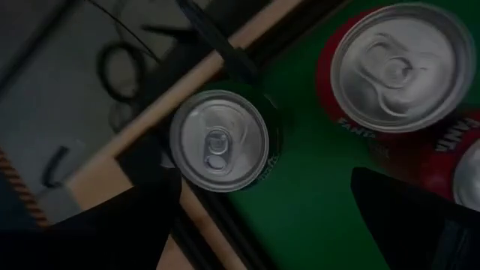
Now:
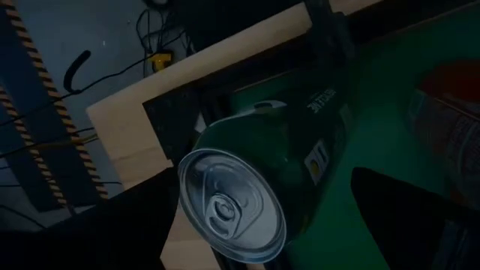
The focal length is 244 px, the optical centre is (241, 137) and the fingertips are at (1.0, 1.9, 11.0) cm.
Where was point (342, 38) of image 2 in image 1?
[245, 63]
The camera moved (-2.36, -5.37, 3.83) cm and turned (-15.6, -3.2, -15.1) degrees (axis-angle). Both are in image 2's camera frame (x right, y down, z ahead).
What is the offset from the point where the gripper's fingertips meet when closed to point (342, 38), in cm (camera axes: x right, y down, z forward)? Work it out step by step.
In image 1: (245, 63)
Lens distortion: small
Corrected for the turn = (245, 63) rotated by (15.6, 3.2, 15.1) degrees = (291, -12)
Parallax in x = 291 − 342 = -51 px
Pixels from centre = 291 − 241 = 50 px
Depth = (focal length × move right − pixels from centre × move ahead) ÷ parallax = (244 × (-2.36) − 50 × 3.83) ÷ (-51) = (-575.84 − 191.5) ÷ (-51) = -767.34 ÷ (-51) = 15.0 cm
Right of the camera = (x − centre x) × depth ÷ focal length = (342 − 241) × 15.0 ÷ 244 = 6.2 cm
Down from the camera = (y − centre y) × depth ÷ focal length = (38 − 137) × 15.0 ÷ 244 = -6.1 cm
Offset = (right, down, depth) − fingertips = (6.2, -6.1, 15.0) − (1.0, 1.9, 11.0) = (5.2, -8.0, 4.0) cm
Between the fingers? no
